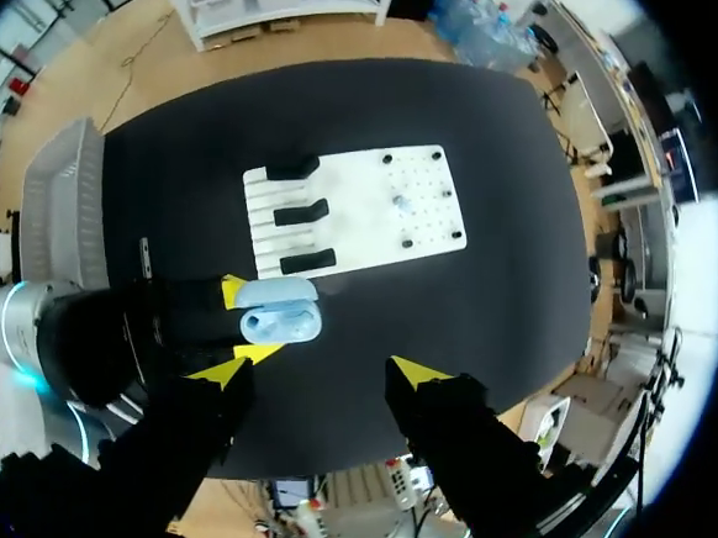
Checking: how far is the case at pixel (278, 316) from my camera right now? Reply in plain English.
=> Relative to the camera, the case at pixel (278, 316) sits at a depth of 14.5 cm.
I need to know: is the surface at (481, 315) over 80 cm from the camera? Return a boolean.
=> false
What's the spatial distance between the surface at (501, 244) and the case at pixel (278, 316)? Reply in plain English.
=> Straight-line distance, the surface at (501, 244) to the case at pixel (278, 316): 37.5 cm.
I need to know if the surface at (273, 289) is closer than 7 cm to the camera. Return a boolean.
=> false
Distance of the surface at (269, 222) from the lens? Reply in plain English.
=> Relative to the camera, the surface at (269, 222) sits at a depth of 31.4 cm.
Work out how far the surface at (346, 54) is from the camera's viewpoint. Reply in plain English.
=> Relative to the camera, the surface at (346, 54) sits at a depth of 108.2 cm.
